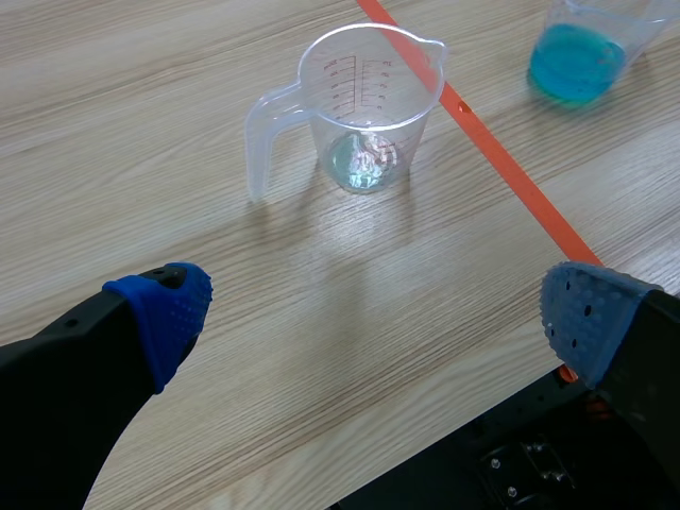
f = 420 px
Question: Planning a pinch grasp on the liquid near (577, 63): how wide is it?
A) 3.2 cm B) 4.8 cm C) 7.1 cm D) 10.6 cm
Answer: C)

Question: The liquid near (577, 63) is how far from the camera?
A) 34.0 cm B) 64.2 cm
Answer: A)

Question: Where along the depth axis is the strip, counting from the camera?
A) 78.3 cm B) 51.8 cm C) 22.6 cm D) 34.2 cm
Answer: D)

